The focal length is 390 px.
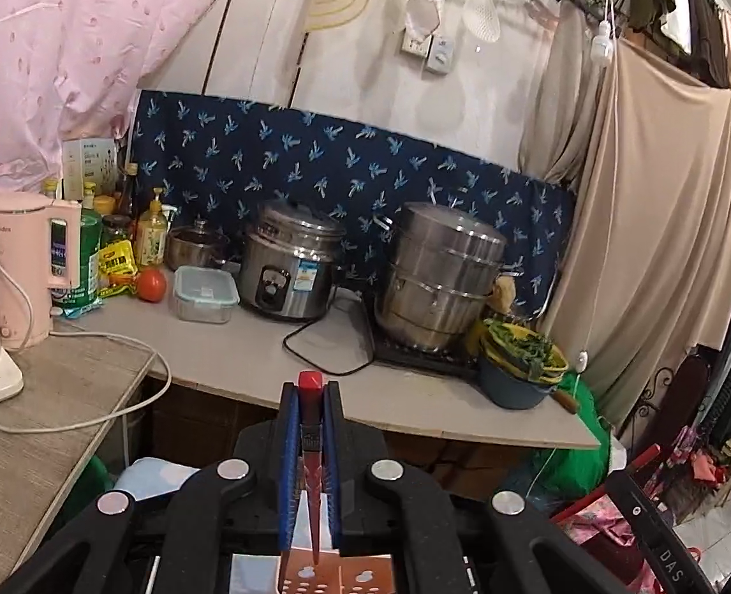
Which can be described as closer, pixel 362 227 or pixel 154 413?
pixel 154 413

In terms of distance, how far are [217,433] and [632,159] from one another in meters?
1.468

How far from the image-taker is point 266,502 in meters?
0.070

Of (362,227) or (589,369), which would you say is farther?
(589,369)

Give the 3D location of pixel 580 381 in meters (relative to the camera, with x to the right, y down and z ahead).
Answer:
(0.872, 0.332, 1.379)

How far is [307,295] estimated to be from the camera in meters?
0.947

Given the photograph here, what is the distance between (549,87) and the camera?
44.31 inches

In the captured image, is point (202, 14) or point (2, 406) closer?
point (2, 406)

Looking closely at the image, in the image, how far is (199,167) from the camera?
1.068 metres

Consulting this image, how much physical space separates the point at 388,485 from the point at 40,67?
0.888 meters

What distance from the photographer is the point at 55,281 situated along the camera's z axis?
1.682ft

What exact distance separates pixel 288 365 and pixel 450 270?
0.405 meters

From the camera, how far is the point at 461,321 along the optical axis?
912 millimetres

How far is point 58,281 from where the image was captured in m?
0.516

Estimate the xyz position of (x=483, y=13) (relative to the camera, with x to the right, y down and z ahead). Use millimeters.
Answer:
(380, -822, 898)

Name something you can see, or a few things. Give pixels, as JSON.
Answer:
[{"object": "red chopstick", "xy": [310, 452]}]

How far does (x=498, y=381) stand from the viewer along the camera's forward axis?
0.887 m

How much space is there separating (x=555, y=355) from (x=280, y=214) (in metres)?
0.776
